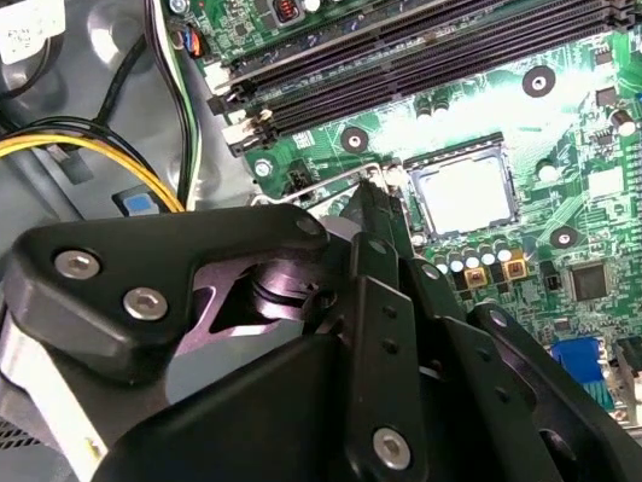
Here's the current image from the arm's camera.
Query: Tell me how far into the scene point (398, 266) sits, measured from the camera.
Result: 13.1cm.
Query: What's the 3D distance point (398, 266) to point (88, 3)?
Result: 17.0cm.
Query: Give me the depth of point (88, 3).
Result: 19.8cm.
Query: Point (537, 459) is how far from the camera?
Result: 7.4cm.
